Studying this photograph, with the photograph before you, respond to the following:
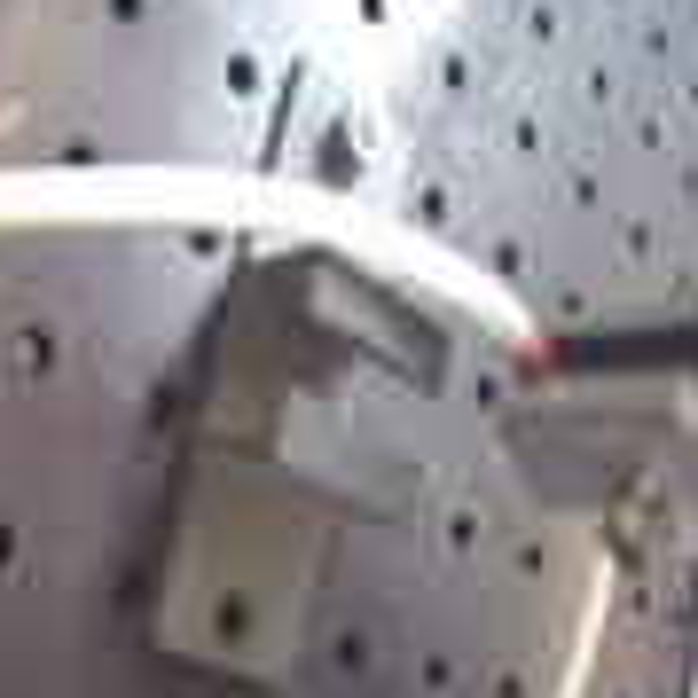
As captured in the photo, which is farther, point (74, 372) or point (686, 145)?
point (686, 145)

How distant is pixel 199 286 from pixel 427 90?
6.5cm

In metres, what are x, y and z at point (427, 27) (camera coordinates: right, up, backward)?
(0.017, 0.054, -0.179)

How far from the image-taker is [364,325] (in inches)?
5.26

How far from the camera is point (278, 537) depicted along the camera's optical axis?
152mm

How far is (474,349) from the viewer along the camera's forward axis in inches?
7.32

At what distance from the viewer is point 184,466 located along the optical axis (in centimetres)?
14.4

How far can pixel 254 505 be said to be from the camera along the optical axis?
0.489 feet

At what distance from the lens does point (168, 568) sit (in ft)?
0.457

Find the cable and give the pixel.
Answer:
(129, 207)

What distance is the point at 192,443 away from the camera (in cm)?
14.4

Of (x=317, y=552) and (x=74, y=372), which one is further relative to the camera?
(x=317, y=552)

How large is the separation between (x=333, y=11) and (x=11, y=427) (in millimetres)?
89

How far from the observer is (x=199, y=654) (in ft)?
0.465

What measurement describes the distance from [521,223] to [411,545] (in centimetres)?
6.5

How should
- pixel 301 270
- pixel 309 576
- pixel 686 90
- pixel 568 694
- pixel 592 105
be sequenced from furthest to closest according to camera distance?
pixel 686 90, pixel 592 105, pixel 568 694, pixel 309 576, pixel 301 270

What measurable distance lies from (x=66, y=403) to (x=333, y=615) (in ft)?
0.207

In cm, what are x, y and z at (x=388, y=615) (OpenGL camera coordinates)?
(0.8, -4.2, -17.0)
